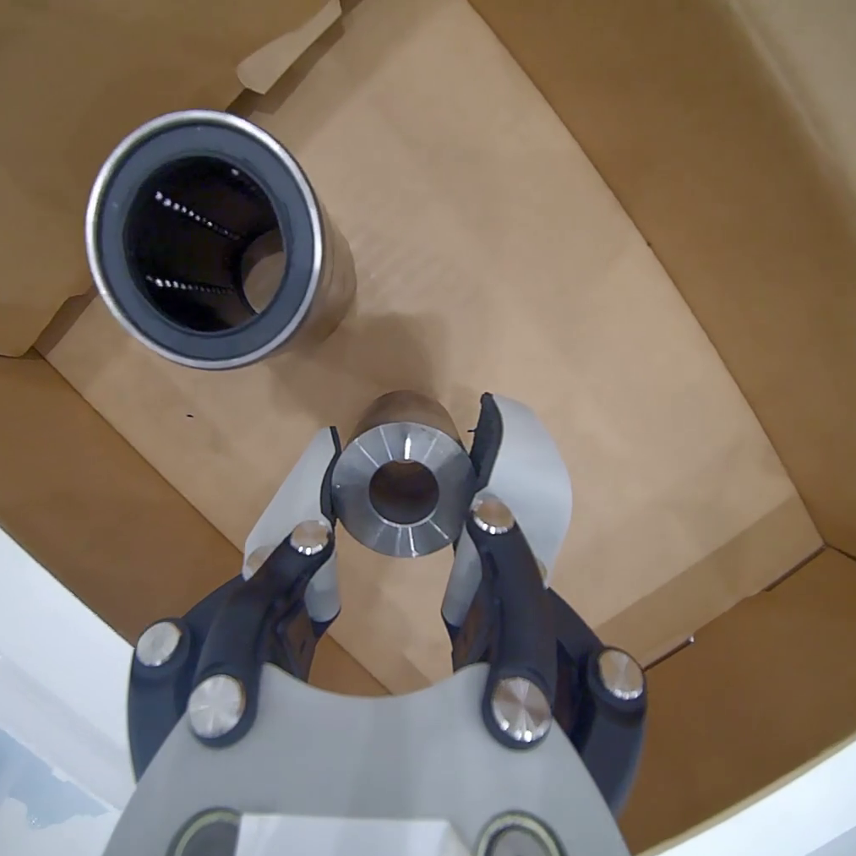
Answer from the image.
Question: Camera-to-small steel sleeve at pixel [401, 498] range? Tell me briefly.
Answer: Around 10.9 cm.

Question: depth of the larger bearing cylinder at pixel [205, 240]
Answer in a sentence.
Answer: The depth is 11.1 cm.

Question: How wide do my fingers need to spread to hold the larger bearing cylinder at pixel [205, 240]? Tell me briefly.
Answer: Maybe 4.9 cm.

